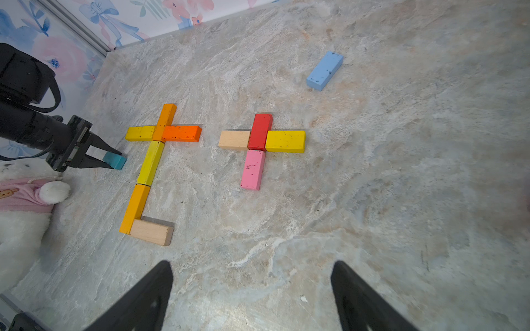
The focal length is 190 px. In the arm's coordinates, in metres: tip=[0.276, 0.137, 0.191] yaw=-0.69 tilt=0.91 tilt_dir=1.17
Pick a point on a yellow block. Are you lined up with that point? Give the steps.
Yellow block: at (288, 141)
Where the gripper would land if it went straight down: (300, 257)
Error right in the image ≈ -0.003 m
Error up in the image ≈ 0.157 m
Image right, in the arm's axes = (cos(yaw), sin(yaw)) = (cos(-0.69), sin(-0.69)) = (0.771, -0.637)
Image up, in the arm's axes = (-sin(yaw), cos(yaw)) = (0.637, 0.771)
Move = error right × image right + error up × image up = -0.003 × (0.771, -0.637) + 0.157 × (0.637, 0.771) = (0.098, 0.123) m
Goal = tip + move = (0.276, 0.137) + (0.098, 0.123) = (0.374, 0.260) m
Distance to move = √(0.098² + 0.123²) = 0.157 m
Lined up (within 0.02 m)? 0.157 ≥ 0.02, so no
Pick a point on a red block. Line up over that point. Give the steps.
Red block: at (262, 125)
Where the gripper would land if it went straight down: (300, 257)
Error right in the image ≈ -0.044 m
Error up in the image ≈ 0.193 m
Image right, in the arm's axes = (cos(yaw), sin(yaw)) = (cos(-0.69), sin(-0.69)) = (0.771, -0.637)
Image up, in the arm's axes = (-sin(yaw), cos(yaw)) = (0.637, 0.771)
Move = error right × image right + error up × image up = -0.044 × (0.771, -0.637) + 0.193 × (0.637, 0.771) = (0.089, 0.177) m
Goal = tip + move = (0.276, 0.137) + (0.089, 0.177) = (0.365, 0.314) m
Distance to move = √(0.089² + 0.177²) = 0.198 m
Lined up already (within 0.02 m)? 0.198 ≥ 0.02, so no
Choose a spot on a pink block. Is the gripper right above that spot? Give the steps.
Pink block: at (251, 181)
Where the gripper would land if it went straight down: (300, 257)
Error right in the image ≈ -0.065 m
Error up in the image ≈ 0.103 m
Image right, in the arm's axes = (cos(yaw), sin(yaw)) = (cos(-0.69), sin(-0.69)) = (0.771, -0.637)
Image up, in the arm's axes = (-sin(yaw), cos(yaw)) = (0.637, 0.771)
Move = error right × image right + error up × image up = -0.065 × (0.771, -0.637) + 0.103 × (0.637, 0.771) = (0.015, 0.121) m
Goal = tip + move = (0.276, 0.137) + (0.015, 0.121) = (0.291, 0.258) m
Distance to move = √(0.015² + 0.121²) = 0.122 m
Lined up (within 0.02 m)? 0.122 ≥ 0.02, so no
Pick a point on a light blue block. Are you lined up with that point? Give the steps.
Light blue block: at (328, 66)
Where the gripper would land if it went straight down: (300, 257)
Error right in the image ≈ 0.075 m
Error up in the image ≈ 0.276 m
Image right, in the arm's axes = (cos(yaw), sin(yaw)) = (cos(-0.69), sin(-0.69)) = (0.771, -0.637)
Image up, in the arm's axes = (-sin(yaw), cos(yaw)) = (0.637, 0.771)
Move = error right × image right + error up × image up = 0.075 × (0.771, -0.637) + 0.276 × (0.637, 0.771) = (0.234, 0.165) m
Goal = tip + move = (0.276, 0.137) + (0.234, 0.165) = (0.510, 0.302) m
Distance to move = √(0.234² + 0.165²) = 0.286 m
Lined up (within 0.02 m)? 0.286 ≥ 0.02, so no
